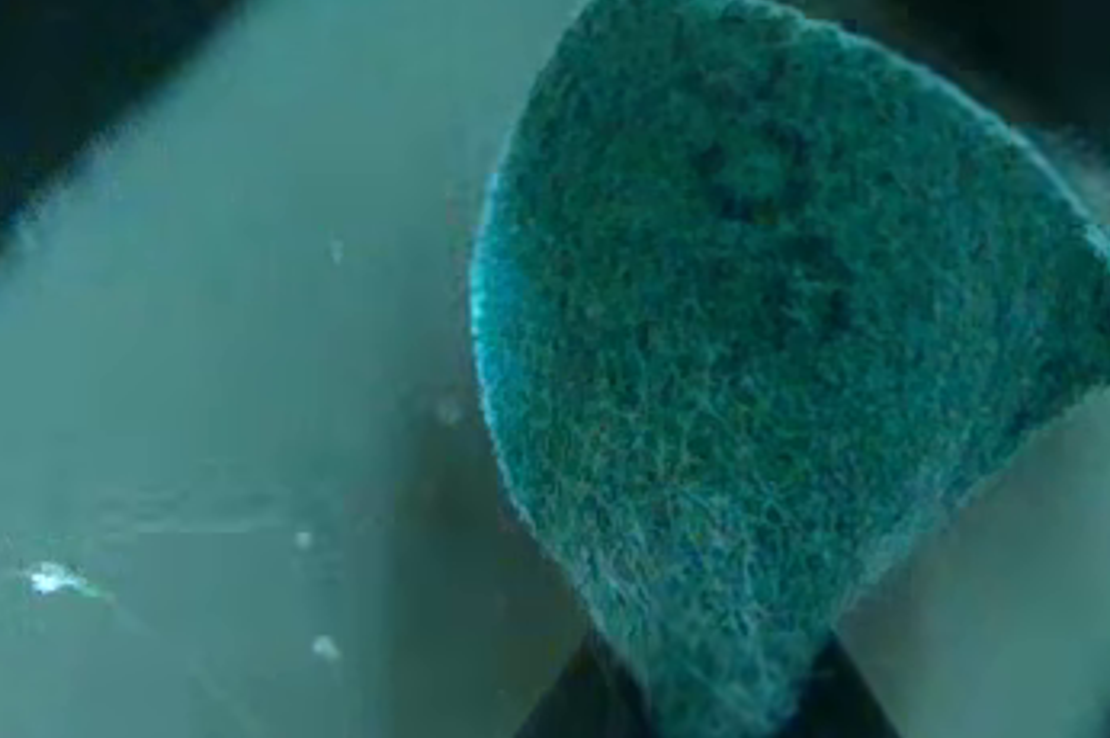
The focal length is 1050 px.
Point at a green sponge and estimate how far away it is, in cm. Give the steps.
Position in the image: (806, 300)
Edge pixels: (530, 528), (954, 90)
Span in the image = sqrt((954 - 530)^2 + (528 - 90)^2) = 610 px
True span: about 4.6 cm
Distance from the camera = focal length * true span / span in the image = 1050 * 4.6 / 610 = 7.9 cm
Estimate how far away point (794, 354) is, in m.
0.074
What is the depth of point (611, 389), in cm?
7.5
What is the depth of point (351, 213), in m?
0.147
